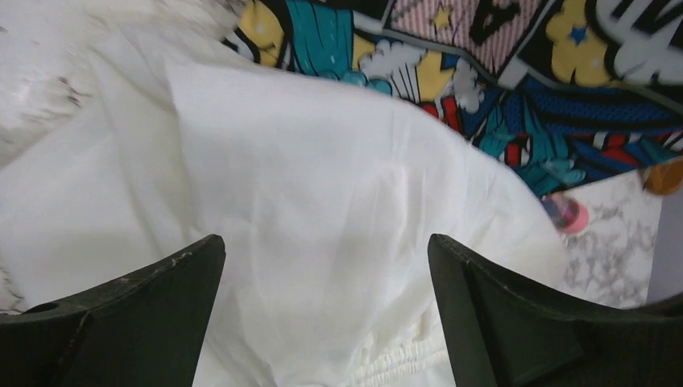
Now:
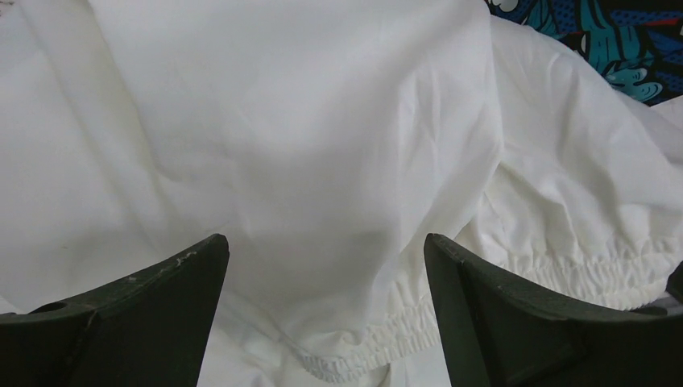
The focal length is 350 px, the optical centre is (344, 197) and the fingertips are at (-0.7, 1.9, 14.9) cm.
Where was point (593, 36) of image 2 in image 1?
[534, 139]
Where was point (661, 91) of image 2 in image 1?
[585, 176]
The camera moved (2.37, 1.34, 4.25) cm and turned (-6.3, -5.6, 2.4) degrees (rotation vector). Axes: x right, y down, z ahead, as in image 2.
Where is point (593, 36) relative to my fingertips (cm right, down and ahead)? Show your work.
Match in image 1: (534, 139)
Lens distortion: small
With the camera's turn undone = (534, 139) rotated by (6.3, 5.6, -2.4) degrees = (583, 84)
Disparity in y = 84 − 36 = 48 px
Pixels from centre = 84 − 197 = -113 px
Depth = (focal length × move down − pixels from centre × move ahead) / disparity = (350 × 1.34 − (-113) × 4.25) / 48 = (469 − (-480.25)) / 48 = 949.25 / 48 = 19.8 cm
Right of the camera ≈ 14.3 cm
Down from the camera ≈ -9.2 cm
From the fingertips = (right, down, depth) − fingertips = (14.3, -9.2, 19.8) − (-0.7, 1.9, 14.9) = (15.0, -11.1, 4.9) cm
Is that point where the fingertips would close? no
